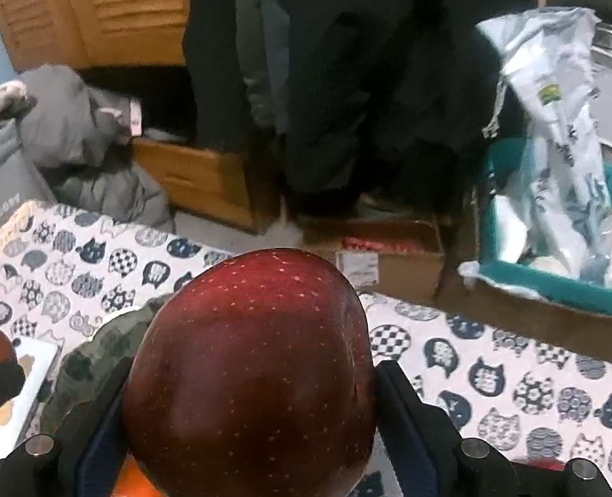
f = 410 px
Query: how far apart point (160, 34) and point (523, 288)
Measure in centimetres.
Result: 72.4 cm
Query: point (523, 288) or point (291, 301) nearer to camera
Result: Point (291, 301)
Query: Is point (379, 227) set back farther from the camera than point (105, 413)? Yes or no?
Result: Yes
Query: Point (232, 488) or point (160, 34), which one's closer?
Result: Point (232, 488)
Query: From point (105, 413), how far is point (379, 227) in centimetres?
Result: 73.4 cm
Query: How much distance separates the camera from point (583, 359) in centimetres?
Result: 31.5 cm
